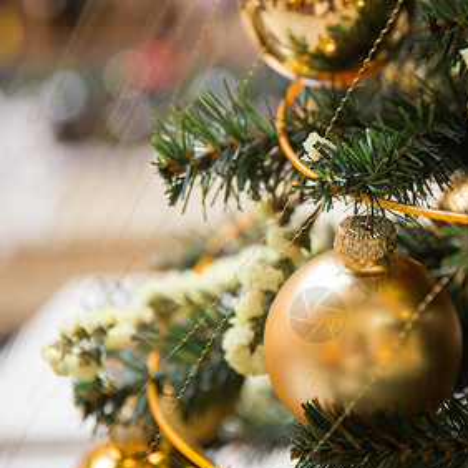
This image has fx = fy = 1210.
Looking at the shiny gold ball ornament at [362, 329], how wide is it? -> The shiny gold ball ornament at [362, 329]: about 0.060 meters.
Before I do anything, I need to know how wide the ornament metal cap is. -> Maybe 0.017 meters.
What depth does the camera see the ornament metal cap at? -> Roughly 0.367 meters.
